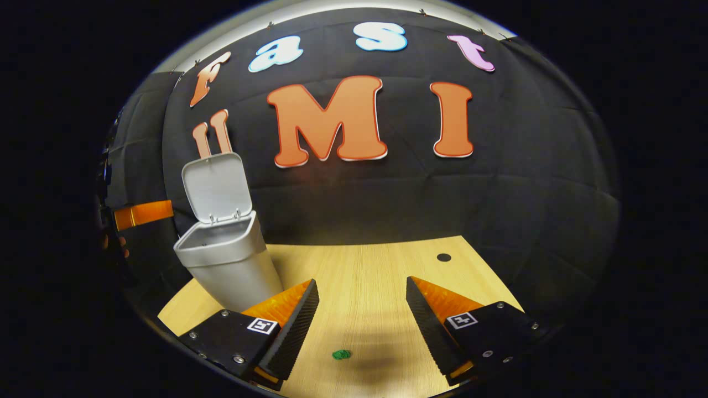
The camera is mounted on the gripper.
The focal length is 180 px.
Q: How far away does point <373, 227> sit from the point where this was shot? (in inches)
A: 25.0
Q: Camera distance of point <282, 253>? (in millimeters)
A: 632
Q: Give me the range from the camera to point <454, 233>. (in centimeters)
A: 63.6
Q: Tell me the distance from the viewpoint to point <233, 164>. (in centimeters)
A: 35.0
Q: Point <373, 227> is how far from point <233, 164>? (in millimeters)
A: 505
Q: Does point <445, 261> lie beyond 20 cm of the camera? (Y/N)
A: Y
